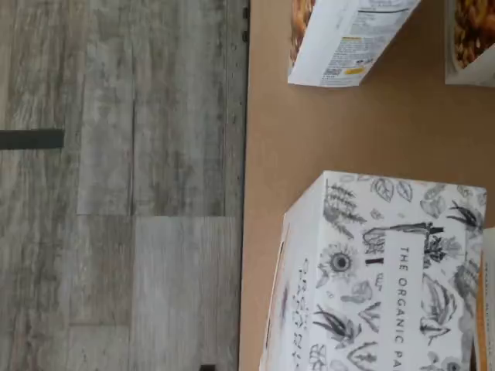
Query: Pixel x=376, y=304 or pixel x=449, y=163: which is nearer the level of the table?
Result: Pixel x=449, y=163 is lower.
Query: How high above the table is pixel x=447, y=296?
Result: It's 18.7 cm up.
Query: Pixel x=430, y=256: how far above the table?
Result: Its height is 18.6 cm.
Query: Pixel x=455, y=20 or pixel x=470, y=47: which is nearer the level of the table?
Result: It's pixel x=455, y=20.
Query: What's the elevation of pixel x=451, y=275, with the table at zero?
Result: It's 18.7 cm up.
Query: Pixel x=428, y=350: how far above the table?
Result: It's 18.9 cm up.
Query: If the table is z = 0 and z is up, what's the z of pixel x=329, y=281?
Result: It's 18.4 cm up.
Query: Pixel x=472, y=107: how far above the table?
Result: Its height is 0.0 cm.
